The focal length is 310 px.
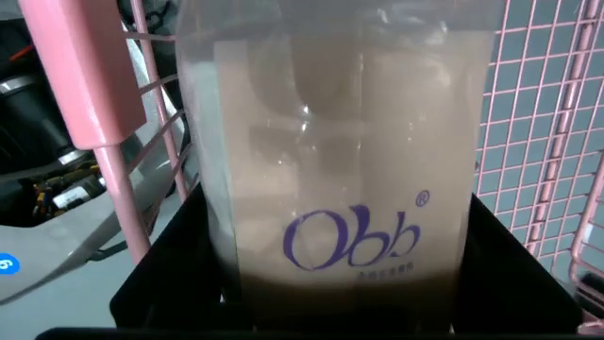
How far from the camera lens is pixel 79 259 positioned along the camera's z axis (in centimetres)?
64.3

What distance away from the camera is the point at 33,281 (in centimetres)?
64.1

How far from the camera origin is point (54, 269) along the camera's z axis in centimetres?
63.7

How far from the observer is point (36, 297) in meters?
0.718

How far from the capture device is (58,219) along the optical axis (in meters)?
0.605

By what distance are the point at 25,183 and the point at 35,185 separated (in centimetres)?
2.9

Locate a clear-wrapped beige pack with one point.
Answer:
(349, 170)

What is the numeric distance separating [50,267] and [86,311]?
19.1 centimetres

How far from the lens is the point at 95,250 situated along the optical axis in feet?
2.101

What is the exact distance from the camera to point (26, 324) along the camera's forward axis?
73.3 centimetres

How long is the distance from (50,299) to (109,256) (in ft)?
0.701

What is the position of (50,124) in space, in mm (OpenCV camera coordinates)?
(-447, -91, 566)

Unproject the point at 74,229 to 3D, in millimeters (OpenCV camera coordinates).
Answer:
(-434, 107, 609)

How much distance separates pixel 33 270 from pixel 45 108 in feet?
1.086

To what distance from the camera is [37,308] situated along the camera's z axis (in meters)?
0.731
